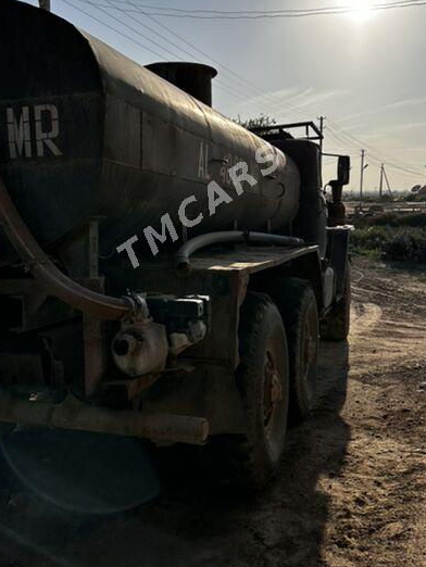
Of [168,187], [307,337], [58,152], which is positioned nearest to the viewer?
[58,152]

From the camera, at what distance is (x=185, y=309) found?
2948mm

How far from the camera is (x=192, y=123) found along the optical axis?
386 cm

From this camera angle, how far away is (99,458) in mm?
4504

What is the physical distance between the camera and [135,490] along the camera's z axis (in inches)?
158

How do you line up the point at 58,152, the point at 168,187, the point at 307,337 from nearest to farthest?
the point at 58,152
the point at 168,187
the point at 307,337

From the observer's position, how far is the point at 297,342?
496cm

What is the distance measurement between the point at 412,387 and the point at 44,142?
4.84 meters

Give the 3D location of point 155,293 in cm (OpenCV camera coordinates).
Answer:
(-31, 5, 322)

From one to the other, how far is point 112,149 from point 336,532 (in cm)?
251

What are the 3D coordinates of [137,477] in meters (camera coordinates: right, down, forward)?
(-0.53, 1.37, 4.22)

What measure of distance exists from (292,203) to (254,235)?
1.67 meters

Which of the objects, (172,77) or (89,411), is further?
(172,77)

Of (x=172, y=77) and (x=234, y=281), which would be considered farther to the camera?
(x=172, y=77)

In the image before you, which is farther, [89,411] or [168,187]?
[168,187]

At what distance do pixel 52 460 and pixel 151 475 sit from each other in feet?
2.66

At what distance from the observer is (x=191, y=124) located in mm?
3838

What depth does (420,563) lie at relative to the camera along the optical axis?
317 centimetres

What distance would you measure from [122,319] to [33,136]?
1.05 meters

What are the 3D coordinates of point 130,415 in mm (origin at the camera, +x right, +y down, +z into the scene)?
(-418, 668, 3018)

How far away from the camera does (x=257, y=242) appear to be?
17.7 ft

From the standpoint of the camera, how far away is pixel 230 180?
4643mm

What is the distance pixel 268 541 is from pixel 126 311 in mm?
1639
